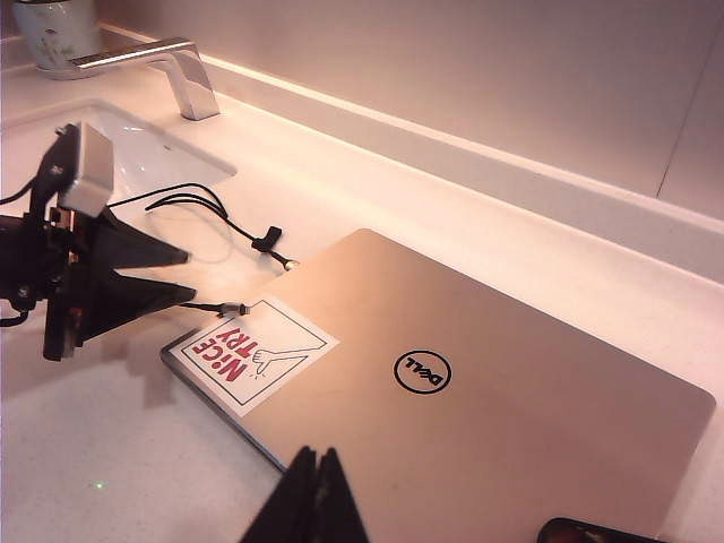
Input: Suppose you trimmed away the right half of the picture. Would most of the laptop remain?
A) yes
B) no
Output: B) no
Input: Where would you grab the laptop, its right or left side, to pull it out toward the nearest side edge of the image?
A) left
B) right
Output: B) right
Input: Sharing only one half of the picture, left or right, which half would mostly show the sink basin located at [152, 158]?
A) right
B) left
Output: B) left
